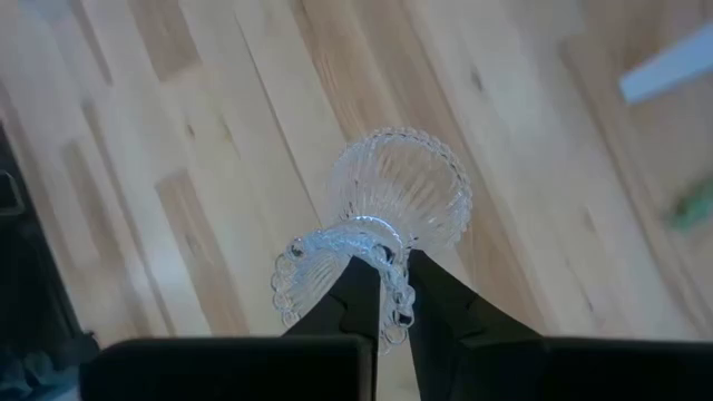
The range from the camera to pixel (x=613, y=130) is 22.7 cm.
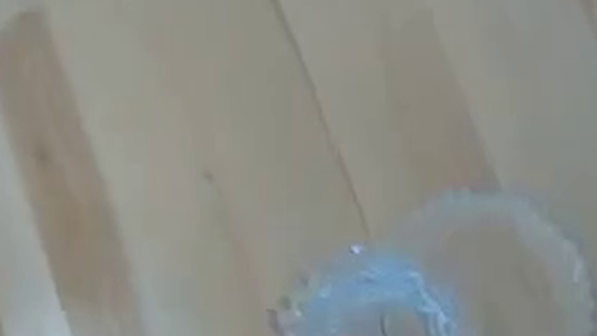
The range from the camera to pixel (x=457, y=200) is 21.0 cm.
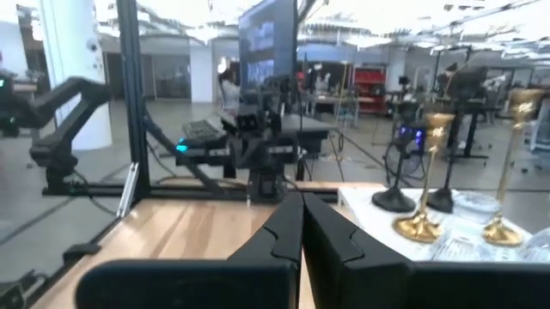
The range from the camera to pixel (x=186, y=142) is 111.9 cm.
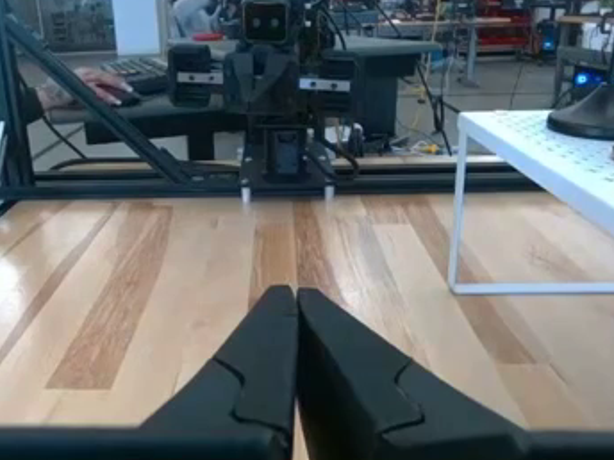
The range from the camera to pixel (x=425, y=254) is 59.7 cm.
